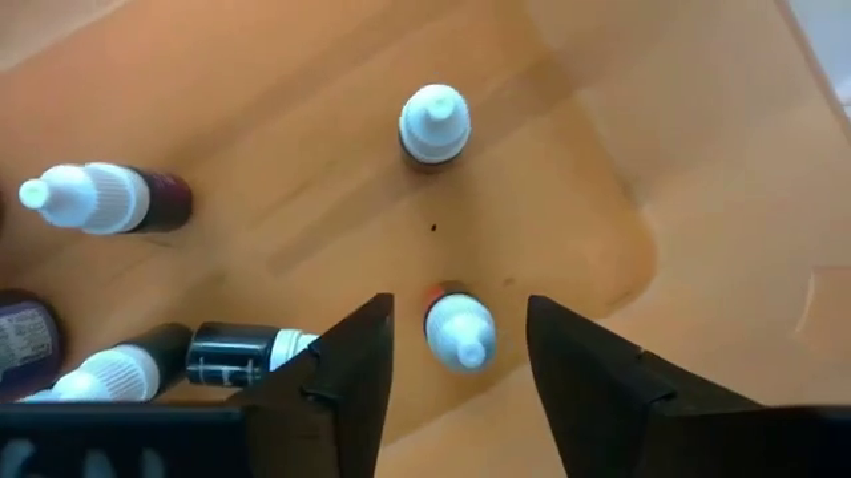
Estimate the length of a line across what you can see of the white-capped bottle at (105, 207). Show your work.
Physical size ≈ 1.7 cm
Edges: (105, 163), (105, 234)
Size in pixels = 234 - 163 = 71 px
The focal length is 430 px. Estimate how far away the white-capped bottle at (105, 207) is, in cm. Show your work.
Distance from the camera = focal length * physical size / size in pixels = 430 * 1.7 / 71 = 10.3 cm
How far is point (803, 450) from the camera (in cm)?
3.8
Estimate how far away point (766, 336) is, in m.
0.149
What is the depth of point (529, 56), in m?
0.140
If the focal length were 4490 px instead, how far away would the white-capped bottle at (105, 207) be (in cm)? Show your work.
Distance from the camera = focal length * physical size / size in pixels = 4490 * 1.7 / 71 = 107.5 cm
